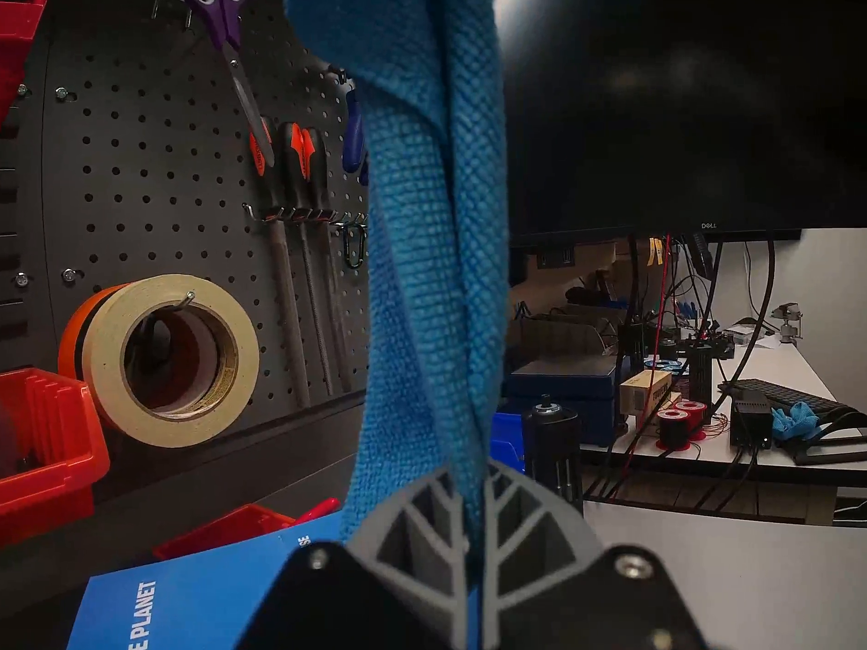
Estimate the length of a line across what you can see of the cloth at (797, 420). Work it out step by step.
Real size ≈ 7.8 cm
Edges: (773, 424), (818, 417)
Size in the image = √((818 − 773)² + (424 − 417)²) = 46 px
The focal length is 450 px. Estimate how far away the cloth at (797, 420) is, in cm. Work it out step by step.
Distance = focal length × real size / size in the image = 450 × 7.8 / 46 = 76.3 cm
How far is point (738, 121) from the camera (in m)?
0.401
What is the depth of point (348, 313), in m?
0.568
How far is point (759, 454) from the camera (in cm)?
75.2
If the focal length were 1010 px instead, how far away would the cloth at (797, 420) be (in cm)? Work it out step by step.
Distance = focal length × real size / size in the image = 1010 × 7.8 / 46 = 171.3 cm
